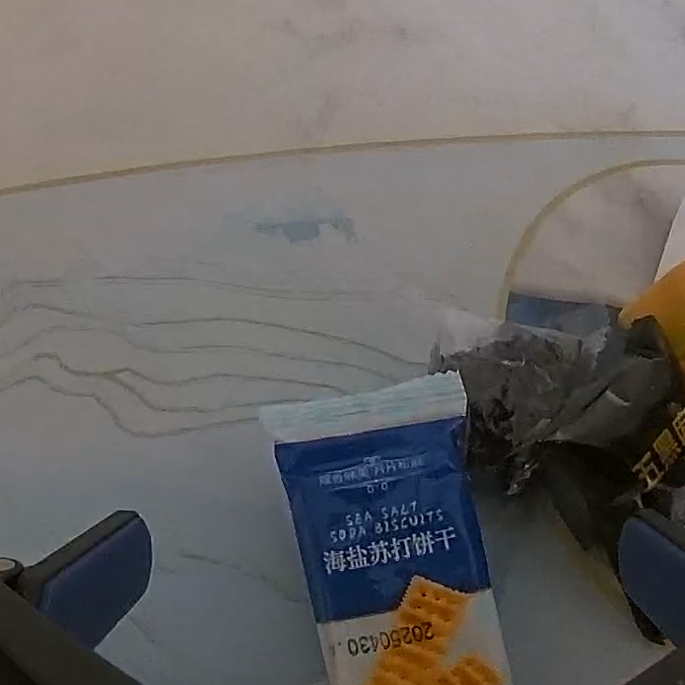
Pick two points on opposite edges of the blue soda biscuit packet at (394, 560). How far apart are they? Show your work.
Real size: about 4.2 cm
Edge pixels: (305, 578), (482, 543)
Size in the image = sqrt((482 - 305)^2 + (578 - 543)^2) = 180 px
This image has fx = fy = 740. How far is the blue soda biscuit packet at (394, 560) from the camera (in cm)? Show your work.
Depth = focal length * real size / size in the image = 740 * 4.2 / 180 = 17.3 cm
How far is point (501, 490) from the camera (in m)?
0.208
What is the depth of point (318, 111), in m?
0.301
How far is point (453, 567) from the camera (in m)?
0.163
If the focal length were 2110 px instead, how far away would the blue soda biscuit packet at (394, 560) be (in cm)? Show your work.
Depth = focal length * real size / size in the image = 2110 * 4.2 / 180 = 49.2 cm
